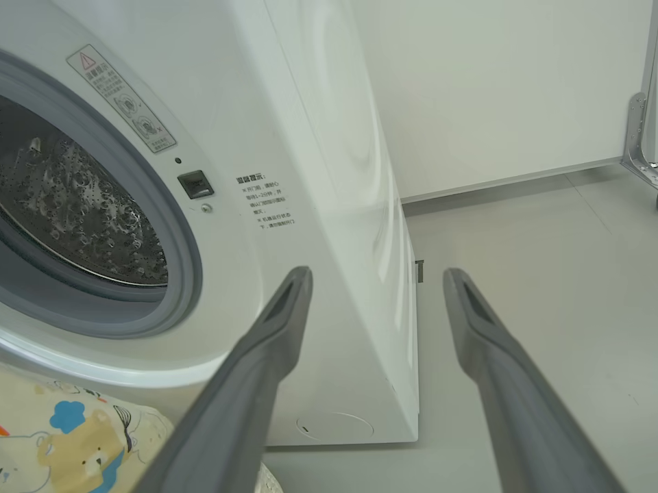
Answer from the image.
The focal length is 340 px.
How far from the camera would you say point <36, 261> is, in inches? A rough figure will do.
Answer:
17 in.
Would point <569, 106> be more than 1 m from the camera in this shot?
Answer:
No.
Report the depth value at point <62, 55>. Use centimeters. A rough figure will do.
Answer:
22 cm.
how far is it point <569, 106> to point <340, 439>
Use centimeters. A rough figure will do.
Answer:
80 cm.
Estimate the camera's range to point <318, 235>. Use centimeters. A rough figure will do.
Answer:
26 cm.
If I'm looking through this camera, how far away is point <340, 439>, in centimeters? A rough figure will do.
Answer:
47 cm.
